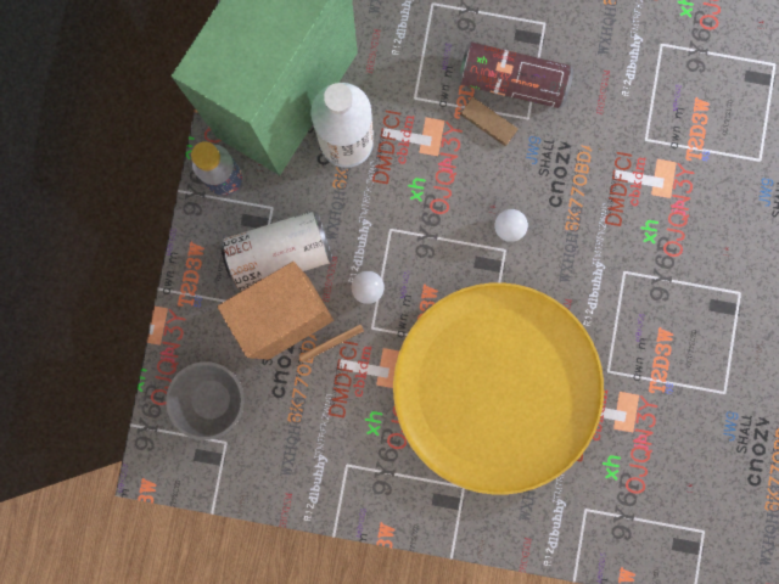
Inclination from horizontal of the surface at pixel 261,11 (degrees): 0
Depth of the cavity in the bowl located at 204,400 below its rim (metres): 0.035
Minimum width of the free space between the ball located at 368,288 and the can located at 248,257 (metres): 0.034
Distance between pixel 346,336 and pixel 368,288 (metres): 0.068
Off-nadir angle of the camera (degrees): 5
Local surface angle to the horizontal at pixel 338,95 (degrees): 0
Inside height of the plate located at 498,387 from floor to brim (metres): 0.017
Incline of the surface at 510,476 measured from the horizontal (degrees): 21
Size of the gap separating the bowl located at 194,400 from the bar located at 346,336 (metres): 0.077
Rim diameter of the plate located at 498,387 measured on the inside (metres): 0.247
